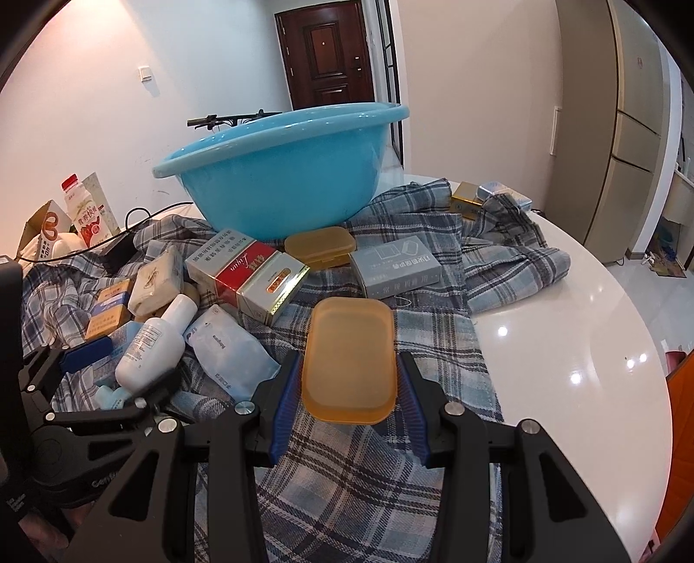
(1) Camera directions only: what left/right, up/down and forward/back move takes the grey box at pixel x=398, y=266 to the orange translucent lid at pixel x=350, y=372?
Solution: left by 3.8 cm, down by 5.0 cm, back by 9.5 cm
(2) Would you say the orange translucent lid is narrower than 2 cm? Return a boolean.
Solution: false
